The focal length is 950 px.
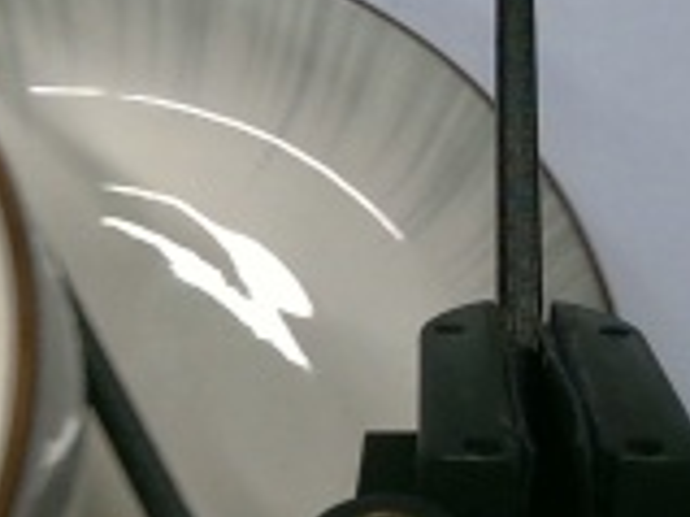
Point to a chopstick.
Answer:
(518,67)

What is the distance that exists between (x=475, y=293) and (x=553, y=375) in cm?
5.5

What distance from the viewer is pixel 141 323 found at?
0.16 meters

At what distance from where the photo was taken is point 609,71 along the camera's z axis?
195 mm

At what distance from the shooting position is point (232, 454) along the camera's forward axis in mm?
148

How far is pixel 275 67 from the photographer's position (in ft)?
0.56

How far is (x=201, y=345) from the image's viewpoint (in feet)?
0.51

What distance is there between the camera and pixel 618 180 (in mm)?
182

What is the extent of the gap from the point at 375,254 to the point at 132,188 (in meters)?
0.04

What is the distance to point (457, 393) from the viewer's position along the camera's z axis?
0.283ft

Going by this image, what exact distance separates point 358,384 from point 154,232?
0.04 meters

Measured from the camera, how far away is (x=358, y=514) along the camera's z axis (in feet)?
0.24

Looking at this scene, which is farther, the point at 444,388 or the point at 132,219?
the point at 132,219

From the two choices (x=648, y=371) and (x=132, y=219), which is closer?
(x=648, y=371)

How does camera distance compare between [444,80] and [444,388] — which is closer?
[444,388]

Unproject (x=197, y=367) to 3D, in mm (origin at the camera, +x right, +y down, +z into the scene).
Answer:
(-23, 18, 155)

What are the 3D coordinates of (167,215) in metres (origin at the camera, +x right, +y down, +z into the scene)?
(-0.030, -0.007, 0.167)

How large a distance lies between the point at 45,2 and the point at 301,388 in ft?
0.27
